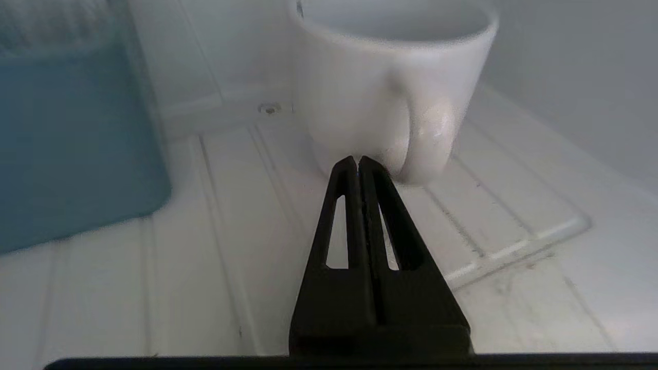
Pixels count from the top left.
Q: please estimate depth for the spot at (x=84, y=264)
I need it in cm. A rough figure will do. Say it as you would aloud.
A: Fifteen centimetres.
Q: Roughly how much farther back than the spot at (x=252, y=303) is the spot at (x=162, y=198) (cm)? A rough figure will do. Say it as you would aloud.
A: Three centimetres.
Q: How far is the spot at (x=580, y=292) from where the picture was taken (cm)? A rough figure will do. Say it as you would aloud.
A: Fourteen centimetres.
